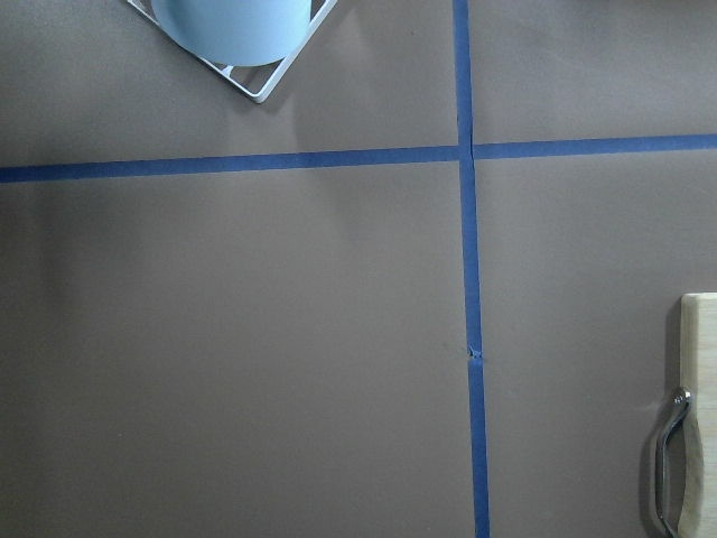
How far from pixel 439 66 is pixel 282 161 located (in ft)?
0.39

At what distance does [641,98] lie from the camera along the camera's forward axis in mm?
342

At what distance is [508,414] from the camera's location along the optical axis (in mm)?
347

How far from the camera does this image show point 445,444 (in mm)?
347

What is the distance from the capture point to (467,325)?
34.5cm

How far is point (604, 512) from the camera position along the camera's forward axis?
350 millimetres

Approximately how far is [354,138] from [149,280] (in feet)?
0.53

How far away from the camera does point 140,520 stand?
34.5 cm

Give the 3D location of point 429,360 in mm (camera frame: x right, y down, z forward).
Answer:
(47, 58, 345)

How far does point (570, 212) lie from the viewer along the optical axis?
34.4cm

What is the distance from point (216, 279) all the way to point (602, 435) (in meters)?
0.28

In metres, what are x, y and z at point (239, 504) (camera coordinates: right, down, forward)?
(-0.079, 0.154, 0.346)

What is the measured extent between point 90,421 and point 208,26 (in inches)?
10.26

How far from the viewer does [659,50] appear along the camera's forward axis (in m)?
0.34

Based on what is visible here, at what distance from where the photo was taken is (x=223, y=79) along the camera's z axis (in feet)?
1.10

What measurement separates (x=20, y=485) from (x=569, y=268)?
0.39 metres

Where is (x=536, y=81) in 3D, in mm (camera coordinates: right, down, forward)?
(116, -125, 341)

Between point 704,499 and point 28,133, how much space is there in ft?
1.63
